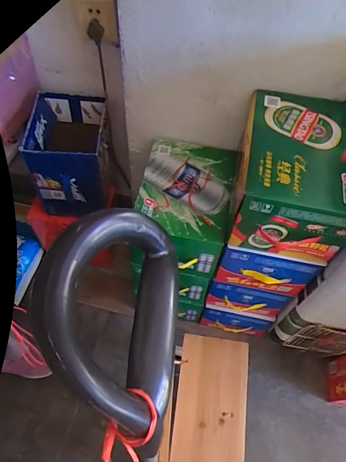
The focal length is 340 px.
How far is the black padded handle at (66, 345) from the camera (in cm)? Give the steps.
Opposite edges: (155, 222), (140, 458)
Actual span ~ 18.3 cm
Span in pixels = sqrt((155 - 140)**2 + (458 - 222)**2) = 236 px
Distance from the camera = focal length * actual span / span in pixels = 340 * 18.3 / 236 = 26.4 cm
